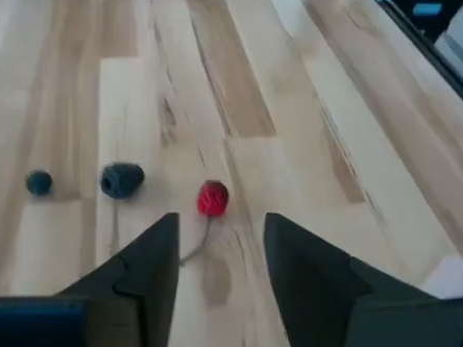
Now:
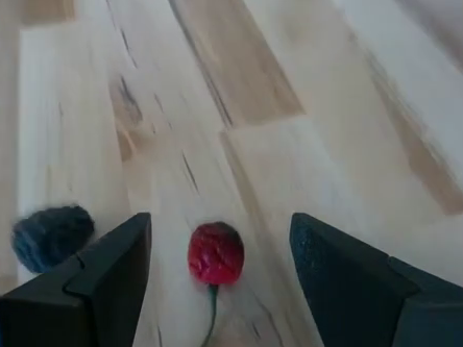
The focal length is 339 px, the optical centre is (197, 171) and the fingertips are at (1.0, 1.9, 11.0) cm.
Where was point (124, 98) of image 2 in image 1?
[166, 110]
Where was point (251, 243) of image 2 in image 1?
[233, 199]
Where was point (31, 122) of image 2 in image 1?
[107, 115]
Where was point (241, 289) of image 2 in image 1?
[224, 222]
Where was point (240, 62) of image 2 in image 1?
[241, 100]
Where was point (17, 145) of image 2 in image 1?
[98, 127]
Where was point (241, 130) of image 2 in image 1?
[236, 140]
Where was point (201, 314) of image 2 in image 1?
[200, 233]
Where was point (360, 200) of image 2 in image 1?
[300, 189]
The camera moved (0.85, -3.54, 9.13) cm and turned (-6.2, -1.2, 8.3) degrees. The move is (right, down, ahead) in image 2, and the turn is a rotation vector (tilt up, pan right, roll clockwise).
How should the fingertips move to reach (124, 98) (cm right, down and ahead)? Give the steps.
Same point in image 1: (166, 110)
Lens distortion: small
Corrected for the turn = (166, 110) rotated by (6.2, 1.2, -8.3) degrees = (161, 76)
Parallax in x = 161 − 124 = 37 px
Pixels from centre = 161 − 197 = -36 px
Depth = (focal length × move right − pixels from centre × move ahead) / parallax = (339 × 0.85 − (-36) × 9.13) / 37 = (288.15 − (-328.68)) / 37 = 616.83 / 37 = 16.7 cm
Right of the camera = (x − centre x) × depth / focal length = (124 − 197) × 16.7 / 339 = -3.6 cm
Down from the camera = (y − centre y) × depth / focal length = (98 − 171) × 16.7 / 339 = -3.6 cm
Offset = (right, down, depth) − fingertips = (-3.6, -3.6, 16.7) − (1.0, 1.9, 11.0) = (-4.6, -5.5, 5.7) cm
Is that point where the fingertips would close? no
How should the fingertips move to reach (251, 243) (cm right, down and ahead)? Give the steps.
Same point in image 1: (233, 199)
Lens distortion: small
Corrected for the turn = (233, 199) rotated by (6.2, 1.2, -8.3) degrees = (241, 156)
Parallax in y = 156 − 243 = -87 px
Pixels from centre = 156 − 171 = -15 px
Depth = (focal length × move down − pixels from centre × move ahead) / parallax = (339 × (-3.54) − (-15) × 9.13) / (-87) = (-1200.06 − (-136.95)) / (-87) = -1063.11 / (-87) = 12.2 cm
Right of the camera = (x − centre x) × depth / focal length = (251 − 197) × 12.2 / 339 = 1.9 cm
Down from the camera = (y − centre y) × depth / focal length = (243 − 171) × 12.2 / 339 = 2.6 cm
Offset = (right, down, depth) − fingertips = (1.9, 2.6, 12.2) − (1.0, 1.9, 11.0) = (0.9, 0.7, 1.2) cm
Is that point where the fingertips would close? maybe
